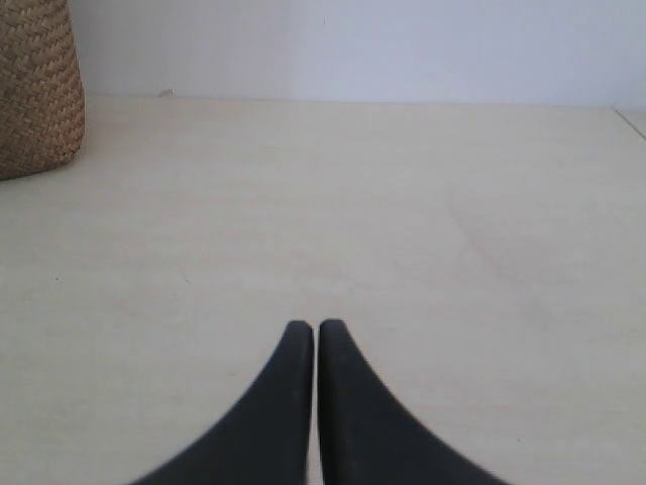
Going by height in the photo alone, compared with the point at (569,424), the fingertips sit higher.
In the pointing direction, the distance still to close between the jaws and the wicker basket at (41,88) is 35 cm.
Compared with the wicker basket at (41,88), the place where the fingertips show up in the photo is lower.
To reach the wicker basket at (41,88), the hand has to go left.
